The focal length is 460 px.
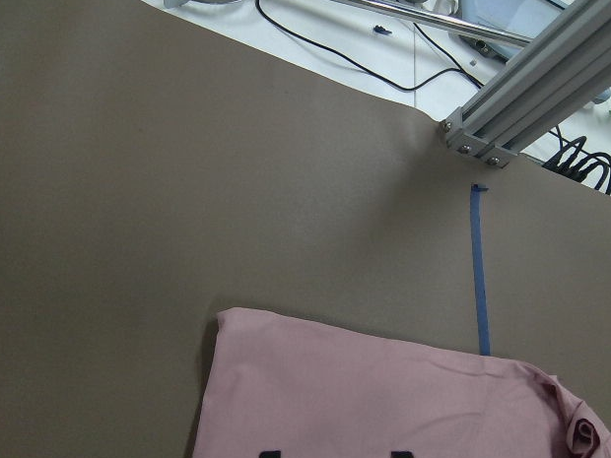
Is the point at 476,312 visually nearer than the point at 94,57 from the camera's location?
No

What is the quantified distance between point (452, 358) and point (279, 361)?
13.1 cm

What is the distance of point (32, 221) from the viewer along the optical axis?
0.841 ft

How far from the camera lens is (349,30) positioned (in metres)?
0.614

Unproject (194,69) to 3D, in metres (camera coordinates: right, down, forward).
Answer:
(-0.084, -0.120, 0.346)

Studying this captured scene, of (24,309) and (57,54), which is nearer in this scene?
(24,309)

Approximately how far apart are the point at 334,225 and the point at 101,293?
0.530 ft

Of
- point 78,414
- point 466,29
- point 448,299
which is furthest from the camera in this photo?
point 466,29

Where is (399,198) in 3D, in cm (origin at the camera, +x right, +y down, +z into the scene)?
(7.6, -2.5, 37.2)

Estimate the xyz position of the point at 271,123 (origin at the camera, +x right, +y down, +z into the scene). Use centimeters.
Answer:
(-2.6, -8.1, 35.3)

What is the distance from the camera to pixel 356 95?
15.89 inches

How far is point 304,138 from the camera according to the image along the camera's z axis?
36.0 centimetres

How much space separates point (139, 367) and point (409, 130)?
0.295m

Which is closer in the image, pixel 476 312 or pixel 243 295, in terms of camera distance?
pixel 243 295

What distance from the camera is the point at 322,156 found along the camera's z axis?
1.178ft

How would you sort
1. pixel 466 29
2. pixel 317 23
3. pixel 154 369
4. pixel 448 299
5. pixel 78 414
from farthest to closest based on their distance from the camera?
1. pixel 466 29
2. pixel 317 23
3. pixel 448 299
4. pixel 154 369
5. pixel 78 414

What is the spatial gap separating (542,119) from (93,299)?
0.355 metres

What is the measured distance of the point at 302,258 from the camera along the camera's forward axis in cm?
31.3

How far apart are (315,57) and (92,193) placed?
1.229 ft

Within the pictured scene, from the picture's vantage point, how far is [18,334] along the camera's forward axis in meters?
0.231

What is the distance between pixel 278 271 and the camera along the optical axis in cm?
30.2

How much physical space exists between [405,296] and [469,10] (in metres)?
0.550

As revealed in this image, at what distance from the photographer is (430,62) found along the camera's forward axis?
0.653 m
